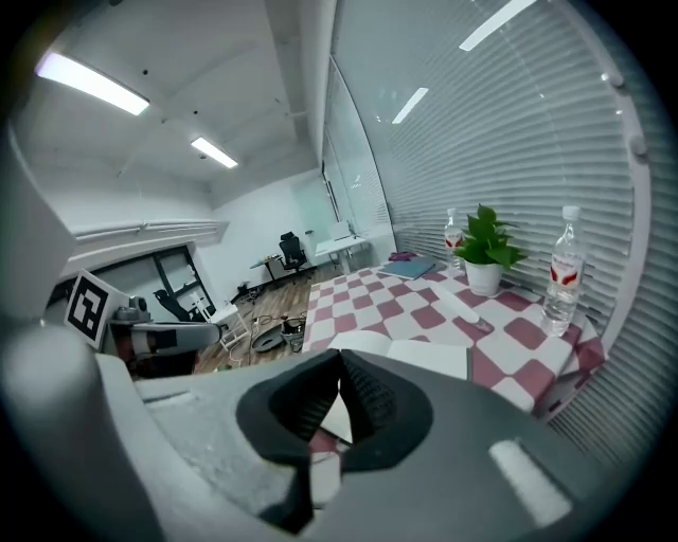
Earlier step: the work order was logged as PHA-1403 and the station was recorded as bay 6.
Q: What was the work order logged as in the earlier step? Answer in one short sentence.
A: The work order was logged as PHA-1403.
Q: How much is the distance from the open notebook @ (x=414, y=358) to the surface at (x=485, y=274)? A rough figure will do. Spell it out.
A: twenty-seven centimetres
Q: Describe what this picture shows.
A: A wide-angle view from a gripper shows a table by window blinds, with clear bottles, a green plant and an open book on it, and an office-like room beyond.
Q: In this image, which is closer: the surface at (x=265, y=387) or the surface at (x=485, y=274)?
A: the surface at (x=265, y=387)
Q: Work out how far the open notebook @ (x=414, y=358) is from the camera's viewpoint. A rough figure will do. Spell it out.
A: twenty-six centimetres
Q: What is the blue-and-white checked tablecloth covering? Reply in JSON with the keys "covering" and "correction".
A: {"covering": "a table by the window blinds", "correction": "the checked cloth is pink and white, not blue and white"}
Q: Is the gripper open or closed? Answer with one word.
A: Closed
Q: Estimate depth: the potted plant @ (x=484, y=249). A rough figure will do. Spell it out.
A: thirty centimetres
